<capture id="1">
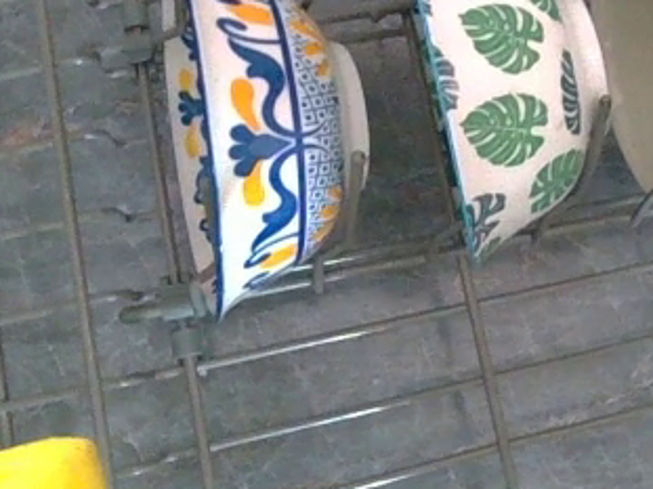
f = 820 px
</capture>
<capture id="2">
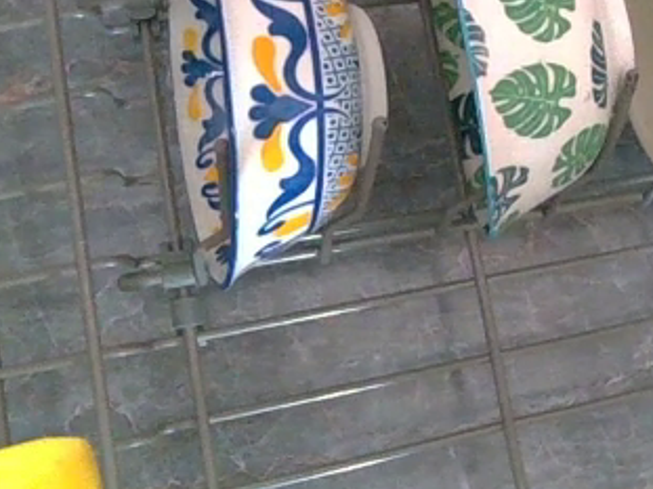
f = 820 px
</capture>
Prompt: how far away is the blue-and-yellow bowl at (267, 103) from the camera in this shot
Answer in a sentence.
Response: Its depth is about 0.216 m.

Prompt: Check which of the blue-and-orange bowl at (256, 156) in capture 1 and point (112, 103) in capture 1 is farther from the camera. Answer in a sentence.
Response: The farther one is point (112, 103) in capture 1.

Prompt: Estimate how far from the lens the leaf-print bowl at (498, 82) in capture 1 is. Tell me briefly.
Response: Somewhere near 0.233 m.

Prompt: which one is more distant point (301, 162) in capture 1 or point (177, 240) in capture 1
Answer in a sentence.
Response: That's point (177, 240) in capture 1.

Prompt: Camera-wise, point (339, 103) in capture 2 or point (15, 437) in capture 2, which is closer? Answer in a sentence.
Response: The nearer one is point (339, 103) in capture 2.

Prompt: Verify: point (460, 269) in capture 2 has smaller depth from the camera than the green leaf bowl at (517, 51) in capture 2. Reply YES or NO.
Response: NO

